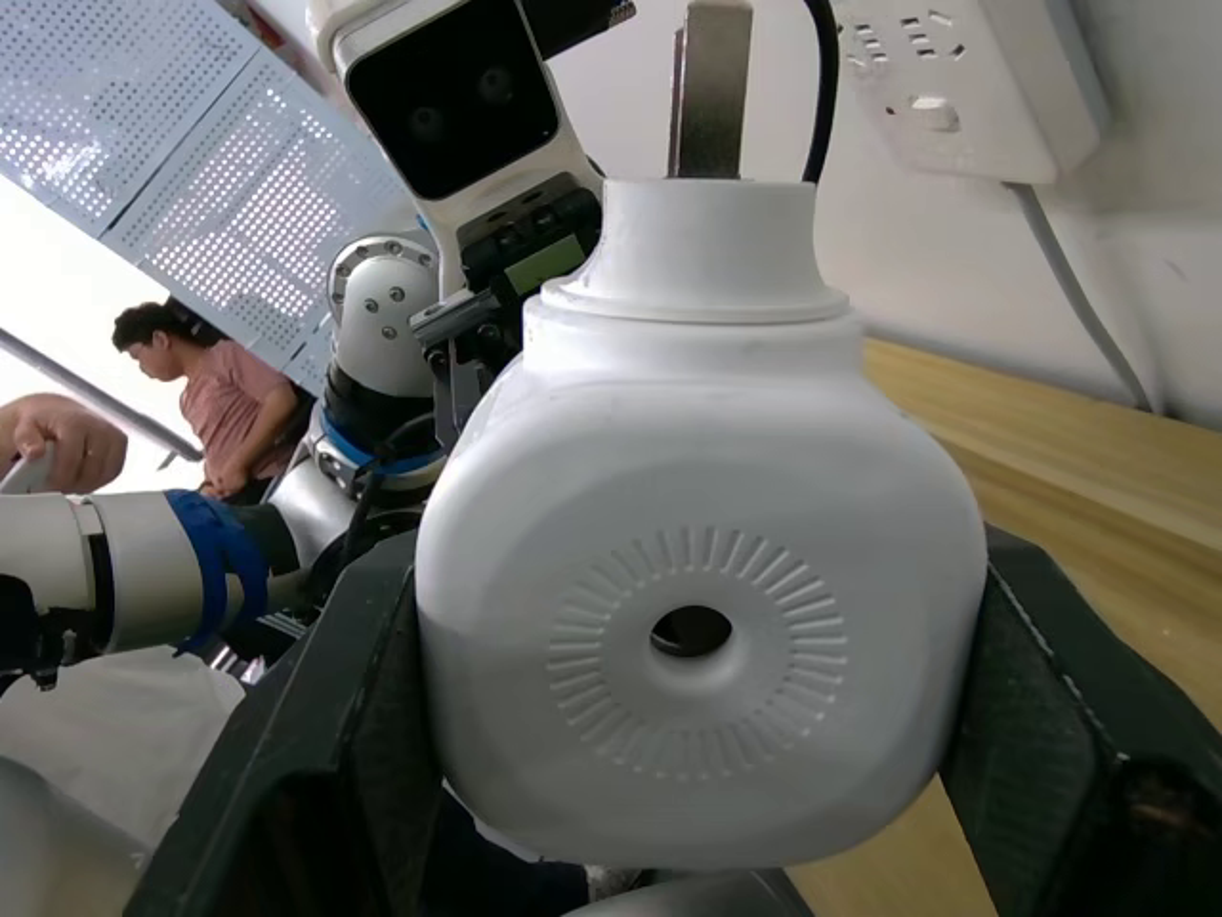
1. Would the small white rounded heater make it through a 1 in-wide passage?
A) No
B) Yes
A
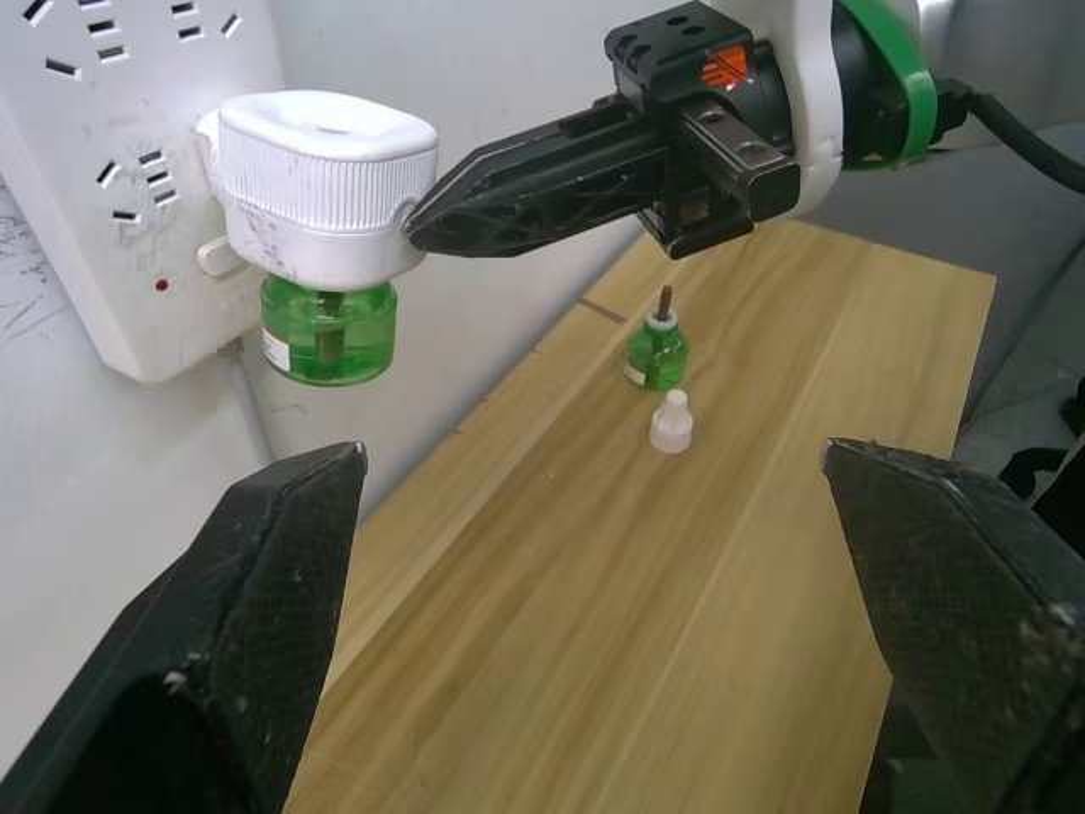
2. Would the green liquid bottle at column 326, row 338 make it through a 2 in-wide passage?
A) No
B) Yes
B
